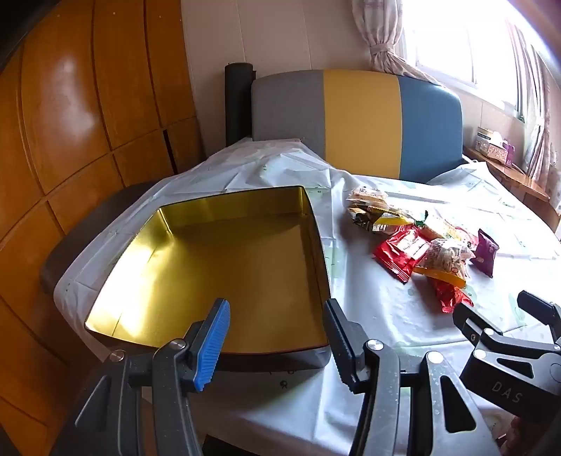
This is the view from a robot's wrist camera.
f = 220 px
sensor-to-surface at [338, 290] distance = 25 cm
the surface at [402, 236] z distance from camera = 28 cm
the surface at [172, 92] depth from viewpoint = 96 cm
